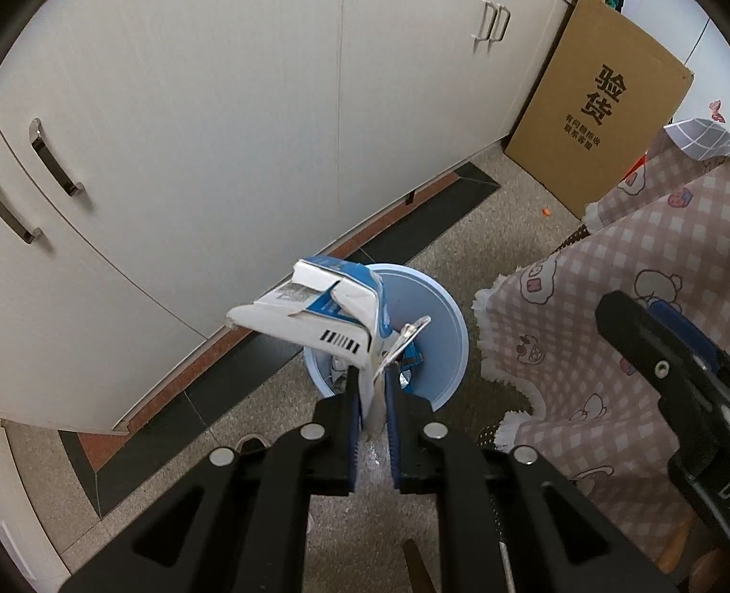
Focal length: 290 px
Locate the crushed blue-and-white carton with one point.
(320, 316)

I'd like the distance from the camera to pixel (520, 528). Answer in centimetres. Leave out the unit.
4.2

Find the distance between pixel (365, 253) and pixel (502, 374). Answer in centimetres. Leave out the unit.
47.3

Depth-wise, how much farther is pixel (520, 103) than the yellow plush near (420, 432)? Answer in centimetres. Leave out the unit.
yellow plush not found

